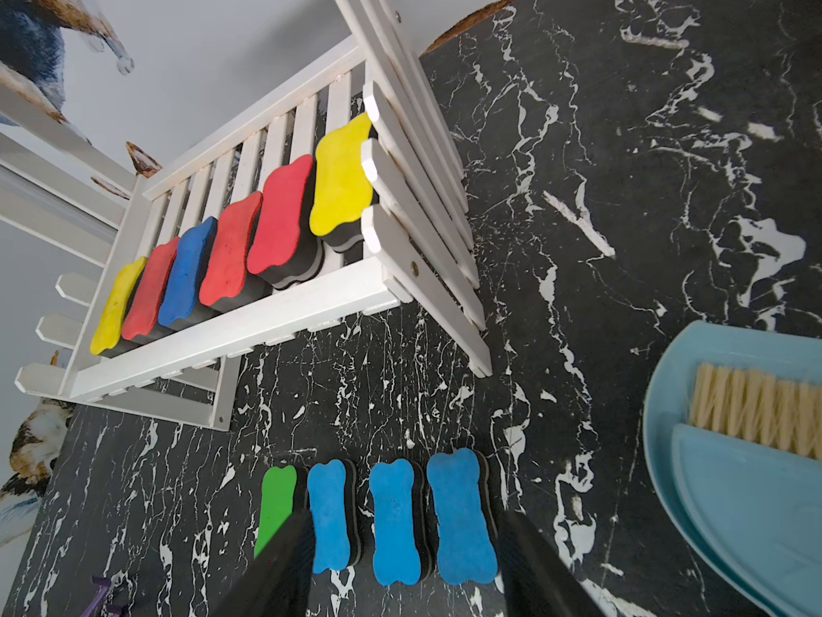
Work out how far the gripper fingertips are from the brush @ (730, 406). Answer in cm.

20 centimeters

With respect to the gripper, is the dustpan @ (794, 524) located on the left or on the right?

right

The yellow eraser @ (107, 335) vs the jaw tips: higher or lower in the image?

higher

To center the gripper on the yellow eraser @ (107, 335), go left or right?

left

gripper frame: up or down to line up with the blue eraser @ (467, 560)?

down

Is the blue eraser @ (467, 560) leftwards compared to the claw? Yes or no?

no

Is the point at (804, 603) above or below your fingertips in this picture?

below

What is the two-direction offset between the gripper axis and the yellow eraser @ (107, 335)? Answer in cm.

21 centimeters to the left / 3 centimeters down

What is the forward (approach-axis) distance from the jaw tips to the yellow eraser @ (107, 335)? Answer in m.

0.16 meters

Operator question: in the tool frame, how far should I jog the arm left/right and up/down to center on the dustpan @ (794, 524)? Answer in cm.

17 centimeters to the right / 6 centimeters down

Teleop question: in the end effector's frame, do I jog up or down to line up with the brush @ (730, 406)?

down

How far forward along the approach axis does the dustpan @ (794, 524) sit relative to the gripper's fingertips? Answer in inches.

2 inches

